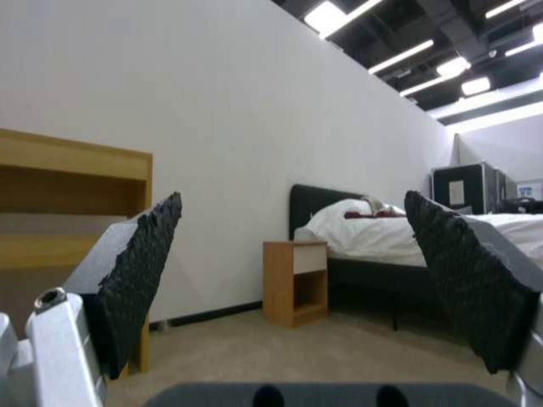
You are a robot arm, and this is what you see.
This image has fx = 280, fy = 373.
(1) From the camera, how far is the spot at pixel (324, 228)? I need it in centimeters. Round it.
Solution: About 225 centimeters
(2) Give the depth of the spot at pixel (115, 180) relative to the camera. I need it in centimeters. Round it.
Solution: About 139 centimeters
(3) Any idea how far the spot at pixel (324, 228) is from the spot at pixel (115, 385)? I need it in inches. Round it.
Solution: About 63 inches
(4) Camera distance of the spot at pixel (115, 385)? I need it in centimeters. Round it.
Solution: About 113 centimeters
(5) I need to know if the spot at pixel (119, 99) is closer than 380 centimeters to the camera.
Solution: Yes
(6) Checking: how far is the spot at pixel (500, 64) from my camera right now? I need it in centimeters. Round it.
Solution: About 564 centimeters
